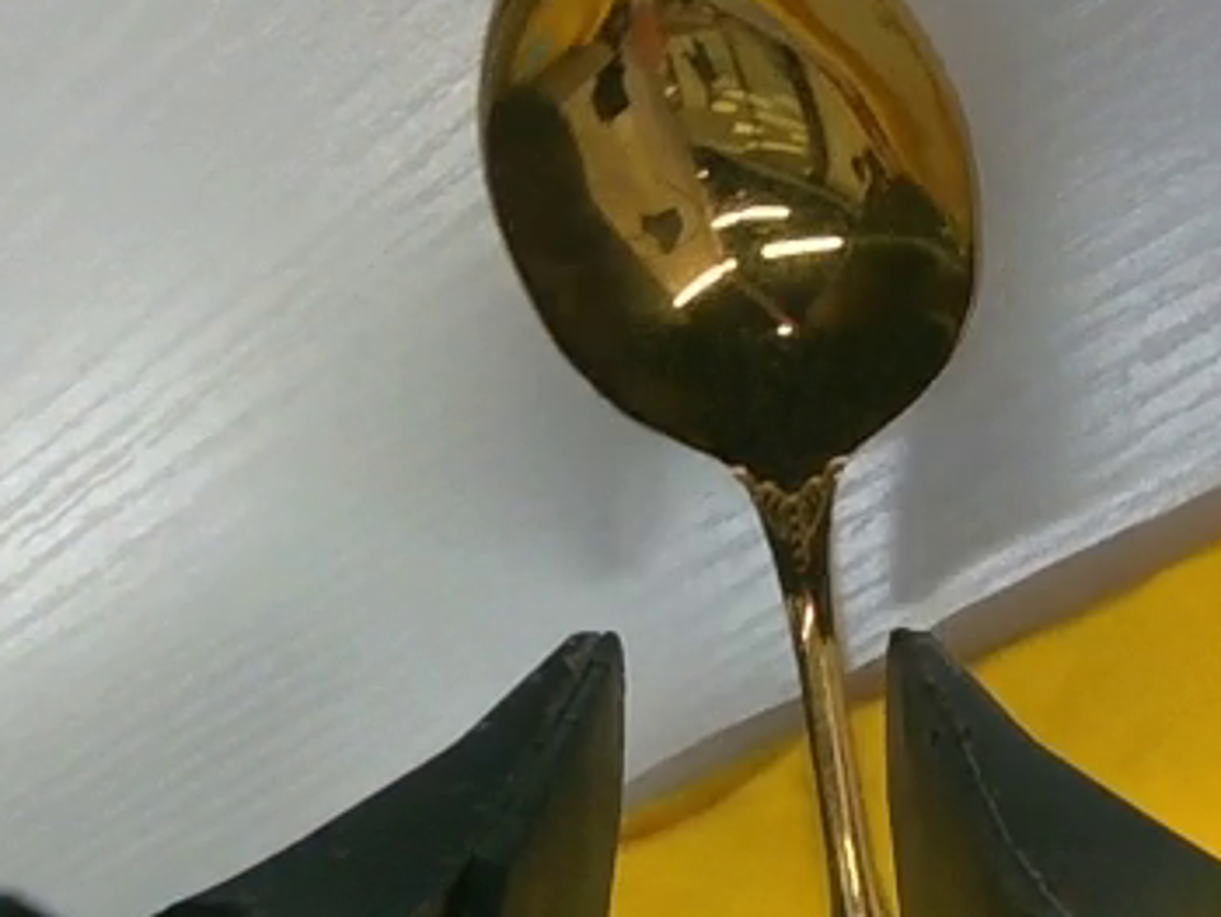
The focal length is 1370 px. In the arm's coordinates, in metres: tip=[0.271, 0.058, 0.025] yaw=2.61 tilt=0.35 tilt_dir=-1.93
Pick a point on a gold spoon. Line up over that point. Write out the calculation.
Gold spoon: pixel (727, 144)
Going straight down, the gripper lands at: (756, 601)
Offset right in the image ≈ -0.001 m
Offset up in the image ≈ 0.060 m
Image right, in the arm's axes = (cos(yaw), sin(yaw)) = (cos(2.61), sin(2.61)) = (-0.862, 0.507)
Image up, in the arm's axes = (-sin(yaw), cos(yaw)) = (-0.507, -0.862)
Move = offset right × image right + offset up × image up = -0.001 × (-0.862, 0.507) + 0.060 × (-0.507, -0.862) = (-0.030, -0.052) m
New position = tip + move = (0.271, 0.058) + (-0.030, -0.052) = (0.241, 0.006) m
Distance to move = √((-0.030)² + (-0.052)²) = 0.060 m
Lined up already (within 0.02 m)? 0.060 ≥ 0.02, so no
